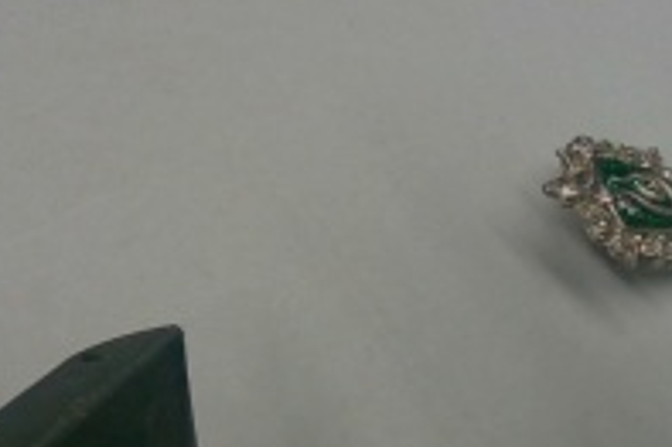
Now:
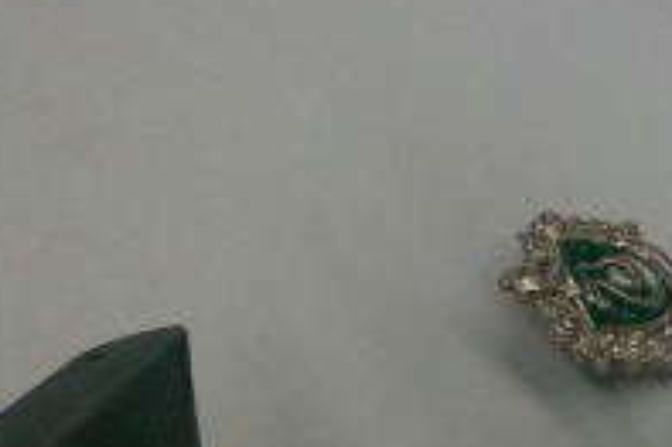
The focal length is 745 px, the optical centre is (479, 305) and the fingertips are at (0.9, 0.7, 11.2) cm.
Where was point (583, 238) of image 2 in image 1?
[613, 158]
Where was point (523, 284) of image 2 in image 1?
[563, 191]
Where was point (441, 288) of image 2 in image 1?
[485, 203]
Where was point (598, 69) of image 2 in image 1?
[622, 24]
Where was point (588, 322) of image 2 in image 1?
[619, 224]
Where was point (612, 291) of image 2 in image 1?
[639, 201]
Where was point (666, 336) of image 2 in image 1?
out of view
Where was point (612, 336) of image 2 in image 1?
[640, 236]
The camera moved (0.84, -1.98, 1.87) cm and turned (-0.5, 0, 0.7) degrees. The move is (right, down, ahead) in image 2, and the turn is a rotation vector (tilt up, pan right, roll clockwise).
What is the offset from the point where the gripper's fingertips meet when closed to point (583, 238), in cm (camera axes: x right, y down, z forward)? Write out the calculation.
Same point in image 1: (613, 158)
Lens distortion: small
With the camera's turn undone = (613, 158) rotated by (0.5, 0, -0.7) degrees = (611, 150)
Disparity in y = 150 - 238 = -88 px
Pixels from centre = 150 - 305 = -155 px
Depth = (focal length * move down - pixels from centre * move ahead) / disparity = (745 * (-1.98) - (-155) * 1.87) / (-88) = (-1475.1 - (-289.85)) / (-88) = -1185.25 / (-88) = 13.5 cm
Right of the camera = (x - centre x) * depth / focal length = (583 - 479) * 13.5 / 745 = 1.9 cm
Down from the camera = (y - centre y) * depth / focal length = (238 - 305) * 13.5 / 745 = -1.2 cm
From the fingertips = (right, down, depth) - fingertips = (1.9, -1.2, 13.5) - (0.9, 0.7, 11.2) = (1.0, -1.9, 2.3) cm
Between the fingers? no
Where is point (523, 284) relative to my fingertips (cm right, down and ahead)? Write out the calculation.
Same point in image 1: (563, 191)
Lens distortion: small
With the camera's turn undone = (563, 191) rotated by (0.5, 0, -0.7) degrees = (562, 183)
Disparity in y = 183 - 284 = -101 px
Pixels from centre = 183 - 305 = -122 px
Depth = (focal length * move down - pixels from centre * move ahead) / disparity = (745 * (-1.98) - (-122) * 1.87) / (-101) = (-1475.1 - (-228.14)) / (-101) = -1246.96 / (-101) = 12.3 cm
Right of the camera = (x - centre x) * depth / focal length = (523 - 479) * 12.3 / 745 = 0.7 cm
Down from the camera = (y - centre y) * depth / focal length = (284 - 305) * 12.3 / 745 = -0.3 cm
From the fingertips = (right, down, depth) - fingertips = (0.7, -0.3, 12.3) - (0.9, 0.7, 11.2) = (-0.2, -1.0, 1.1) cm
Between the fingers? maybe
